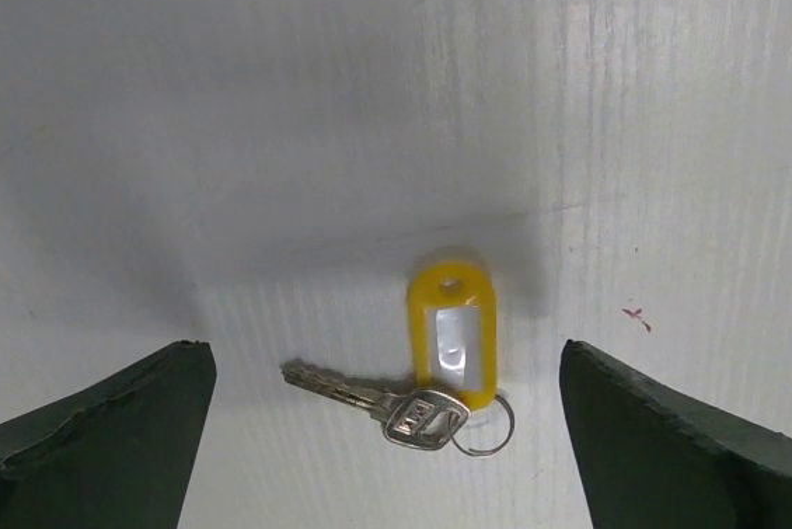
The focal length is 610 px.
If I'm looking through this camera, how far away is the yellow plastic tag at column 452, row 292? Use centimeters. 15.6 centimeters.
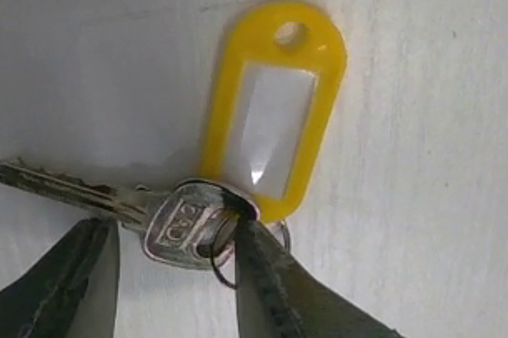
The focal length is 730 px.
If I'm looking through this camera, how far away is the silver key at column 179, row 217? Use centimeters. 14.6 centimeters.
